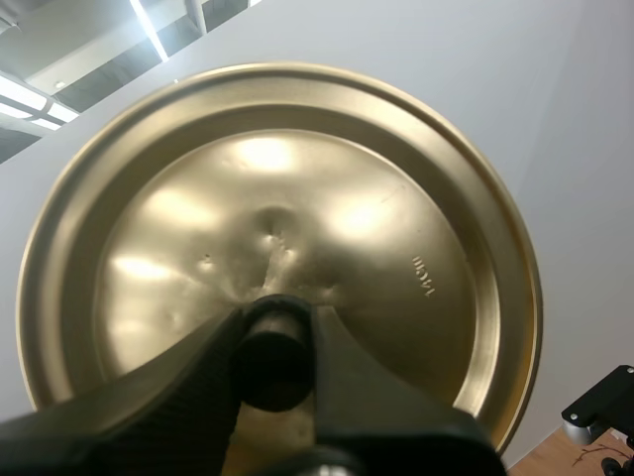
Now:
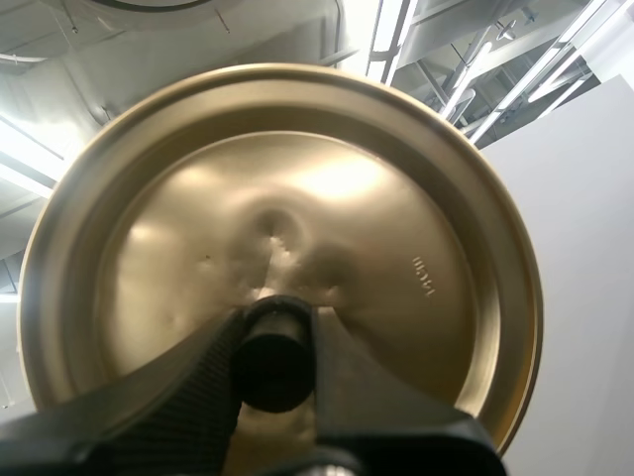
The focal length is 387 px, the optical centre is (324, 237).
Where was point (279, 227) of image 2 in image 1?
moved
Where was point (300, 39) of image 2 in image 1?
out of view
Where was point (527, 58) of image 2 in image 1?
out of view
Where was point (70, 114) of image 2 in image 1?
out of view
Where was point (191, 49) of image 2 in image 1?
out of view
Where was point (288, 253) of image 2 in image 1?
moved
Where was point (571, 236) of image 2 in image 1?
[492, 39]
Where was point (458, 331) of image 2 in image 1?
moved
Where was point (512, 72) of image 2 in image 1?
out of view
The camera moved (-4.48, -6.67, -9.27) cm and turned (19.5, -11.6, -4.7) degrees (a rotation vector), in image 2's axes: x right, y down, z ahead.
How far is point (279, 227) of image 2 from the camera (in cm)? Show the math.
Same point in image 1: it moved, so can't triangulate
Depth by eye ≈ 14.9 cm
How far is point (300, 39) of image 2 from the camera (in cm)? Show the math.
Same point in image 1: out of view, so can't triangulate
Depth by eye ≈ 217.5 cm
